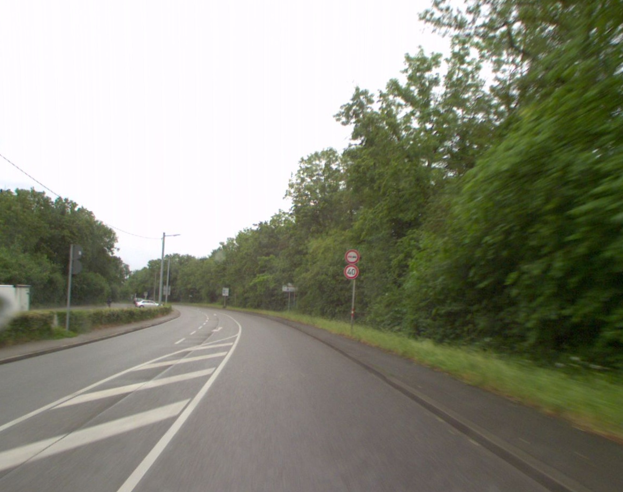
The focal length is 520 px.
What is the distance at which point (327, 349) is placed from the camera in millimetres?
16778

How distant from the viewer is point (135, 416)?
6.74 metres

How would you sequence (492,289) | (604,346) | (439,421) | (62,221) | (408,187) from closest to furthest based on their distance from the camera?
(439,421) → (604,346) → (492,289) → (408,187) → (62,221)

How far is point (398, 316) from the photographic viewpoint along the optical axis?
22.3 m

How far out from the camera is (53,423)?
6.24 meters

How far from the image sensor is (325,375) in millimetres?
10676

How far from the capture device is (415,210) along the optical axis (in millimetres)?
26883

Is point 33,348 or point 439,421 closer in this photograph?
point 439,421

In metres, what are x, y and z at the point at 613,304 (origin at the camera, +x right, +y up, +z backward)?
(5.04, -1.00, -9.09)

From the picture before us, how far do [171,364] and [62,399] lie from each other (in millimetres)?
4713

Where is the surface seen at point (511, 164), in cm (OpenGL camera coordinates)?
(319, 125, -888)

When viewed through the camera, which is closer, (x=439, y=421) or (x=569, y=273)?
(x=439, y=421)

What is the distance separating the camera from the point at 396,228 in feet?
105

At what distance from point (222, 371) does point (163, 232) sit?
47712 mm

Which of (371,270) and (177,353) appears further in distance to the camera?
(371,270)

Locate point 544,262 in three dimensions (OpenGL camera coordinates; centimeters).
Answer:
(395, -32, -924)

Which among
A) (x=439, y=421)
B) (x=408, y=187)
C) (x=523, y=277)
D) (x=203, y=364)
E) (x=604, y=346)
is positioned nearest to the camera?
(x=439, y=421)

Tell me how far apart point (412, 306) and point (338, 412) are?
42.4ft

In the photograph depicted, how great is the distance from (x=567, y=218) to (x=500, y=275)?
10.5ft

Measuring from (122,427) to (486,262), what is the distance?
972 centimetres

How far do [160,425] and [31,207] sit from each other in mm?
69727

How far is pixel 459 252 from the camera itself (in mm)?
13190

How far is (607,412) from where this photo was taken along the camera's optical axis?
5837 mm
